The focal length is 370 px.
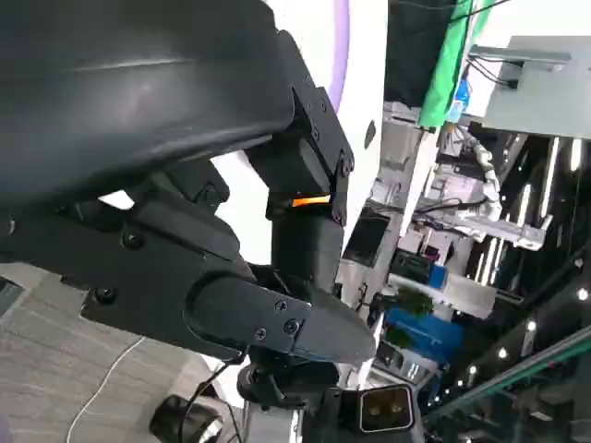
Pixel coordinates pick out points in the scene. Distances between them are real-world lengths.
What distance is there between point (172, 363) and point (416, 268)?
4.134 meters

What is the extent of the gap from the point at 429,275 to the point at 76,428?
460.8 cm

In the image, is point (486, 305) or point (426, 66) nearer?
point (426, 66)

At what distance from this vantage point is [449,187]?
504.0 cm

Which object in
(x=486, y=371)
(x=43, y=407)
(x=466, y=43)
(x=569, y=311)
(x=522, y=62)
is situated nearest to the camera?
(x=466, y=43)

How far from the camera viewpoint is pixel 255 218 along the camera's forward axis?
36.5cm

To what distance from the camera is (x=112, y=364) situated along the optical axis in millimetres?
1291

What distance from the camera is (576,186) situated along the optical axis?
431.9 cm

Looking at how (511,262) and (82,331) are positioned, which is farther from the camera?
(511,262)

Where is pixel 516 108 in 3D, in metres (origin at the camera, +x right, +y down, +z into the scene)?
(0.786, -0.418, 1.309)

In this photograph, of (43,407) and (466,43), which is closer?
(466,43)

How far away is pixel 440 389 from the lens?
4.730 metres

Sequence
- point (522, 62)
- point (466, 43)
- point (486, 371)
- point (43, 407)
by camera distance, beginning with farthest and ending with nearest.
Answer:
point (486, 371) > point (522, 62) > point (43, 407) > point (466, 43)

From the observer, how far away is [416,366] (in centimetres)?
489.4

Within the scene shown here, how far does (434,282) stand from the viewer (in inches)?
197.43

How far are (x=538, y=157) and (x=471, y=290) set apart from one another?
6.794ft

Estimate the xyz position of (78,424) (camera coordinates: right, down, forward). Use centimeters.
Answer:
(-75.3, 68.8, 122.2)

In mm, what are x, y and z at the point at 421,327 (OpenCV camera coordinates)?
(1680, 1454, 5034)

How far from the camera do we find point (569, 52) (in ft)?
4.423

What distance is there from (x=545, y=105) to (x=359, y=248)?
4.946ft

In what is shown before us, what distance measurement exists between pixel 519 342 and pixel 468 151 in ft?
8.867

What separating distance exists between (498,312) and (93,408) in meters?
4.761

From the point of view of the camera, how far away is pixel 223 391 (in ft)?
1.412
